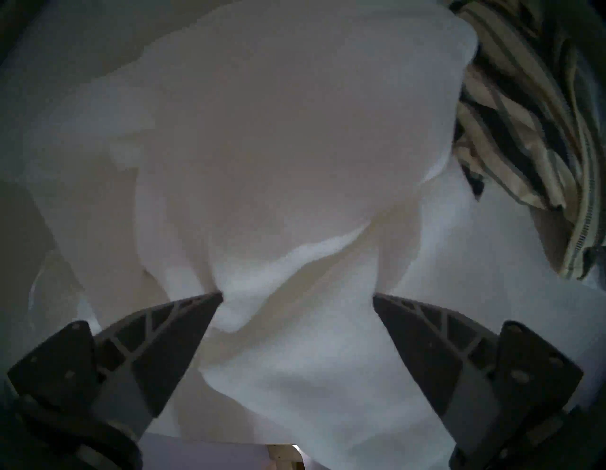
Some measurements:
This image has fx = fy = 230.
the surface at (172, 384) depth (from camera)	7 cm.
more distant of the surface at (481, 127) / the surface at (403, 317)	The surface at (481, 127).
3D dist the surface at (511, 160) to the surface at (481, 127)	3 cm.
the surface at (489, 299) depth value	15 cm.
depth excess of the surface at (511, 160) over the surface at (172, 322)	6 cm.
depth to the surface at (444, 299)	17 cm.
